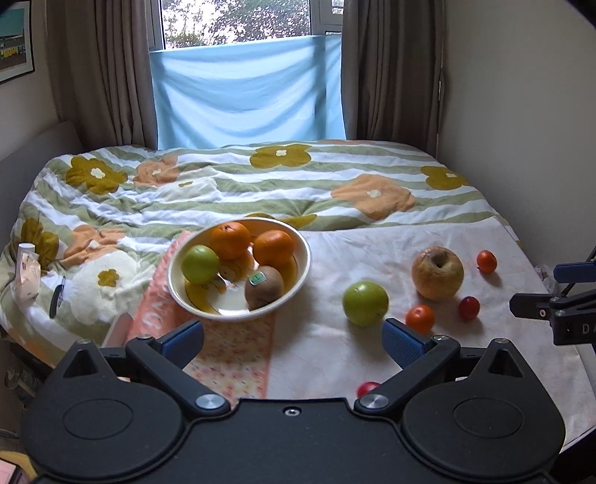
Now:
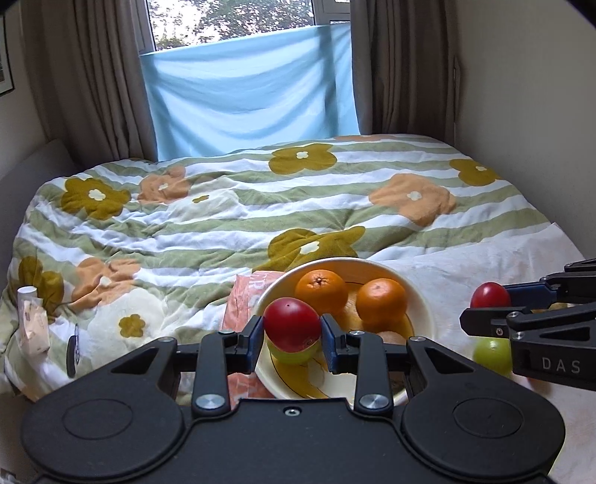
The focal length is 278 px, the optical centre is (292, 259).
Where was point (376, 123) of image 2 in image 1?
[362, 129]
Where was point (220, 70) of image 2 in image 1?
[220, 71]
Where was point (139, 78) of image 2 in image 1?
[147, 73]
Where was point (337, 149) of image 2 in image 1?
[314, 149]
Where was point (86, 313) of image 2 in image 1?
[74, 268]
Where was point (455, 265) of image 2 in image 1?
[362, 235]
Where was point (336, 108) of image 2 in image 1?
[325, 114]
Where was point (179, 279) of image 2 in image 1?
[154, 246]
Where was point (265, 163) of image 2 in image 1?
[247, 157]
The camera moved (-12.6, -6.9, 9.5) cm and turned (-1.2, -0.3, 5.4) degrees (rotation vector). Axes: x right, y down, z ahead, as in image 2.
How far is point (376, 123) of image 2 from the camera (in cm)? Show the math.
Same point in image 1: (362, 129)
Lens distortion: too large to triangulate
Depth ≈ 134.5 cm
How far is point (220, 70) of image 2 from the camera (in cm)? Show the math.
Same point in image 1: (220, 71)
Lens distortion: too large to triangulate
Depth ≈ 115.6 cm
